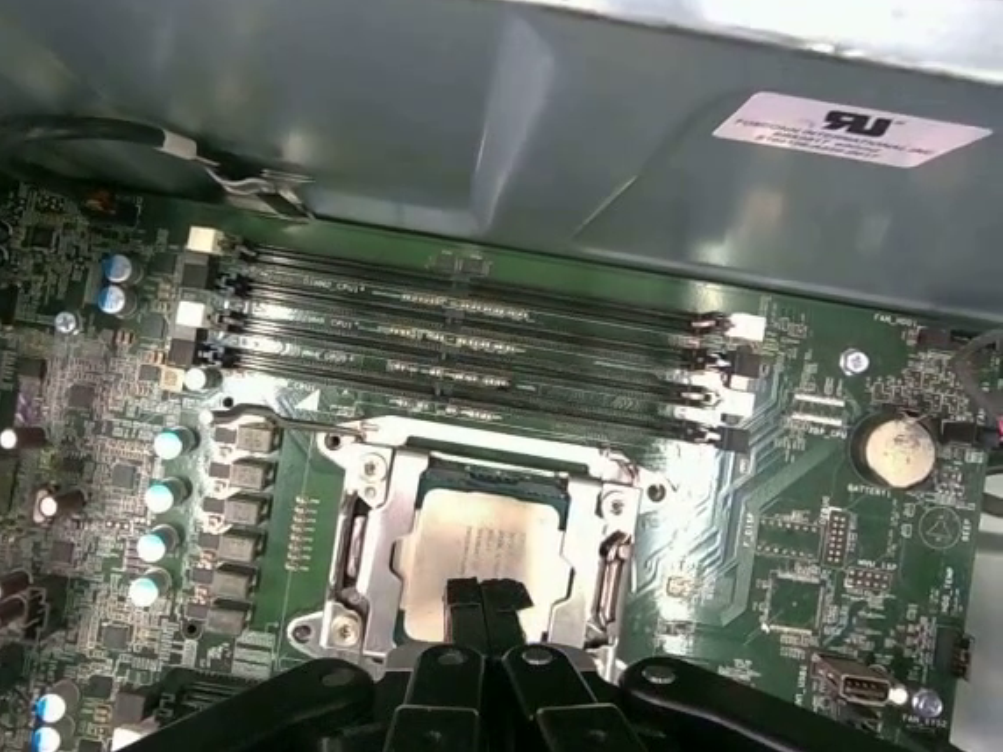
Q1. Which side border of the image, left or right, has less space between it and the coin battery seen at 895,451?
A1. right

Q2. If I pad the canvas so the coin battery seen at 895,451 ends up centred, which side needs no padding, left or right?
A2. left

